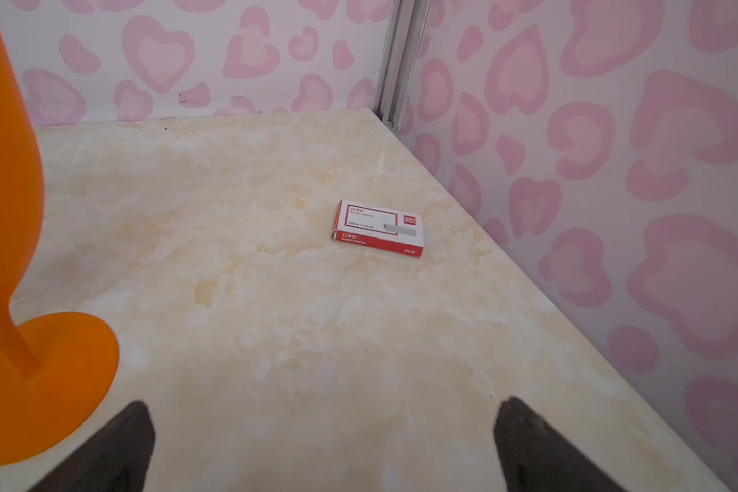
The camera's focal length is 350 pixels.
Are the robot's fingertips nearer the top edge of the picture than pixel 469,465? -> yes
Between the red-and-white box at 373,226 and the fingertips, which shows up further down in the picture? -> the fingertips
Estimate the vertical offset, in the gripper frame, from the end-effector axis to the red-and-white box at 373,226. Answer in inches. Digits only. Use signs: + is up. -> -1.6
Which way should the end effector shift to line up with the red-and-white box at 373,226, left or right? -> right
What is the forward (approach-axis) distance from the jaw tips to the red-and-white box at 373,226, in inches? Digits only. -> 7.3
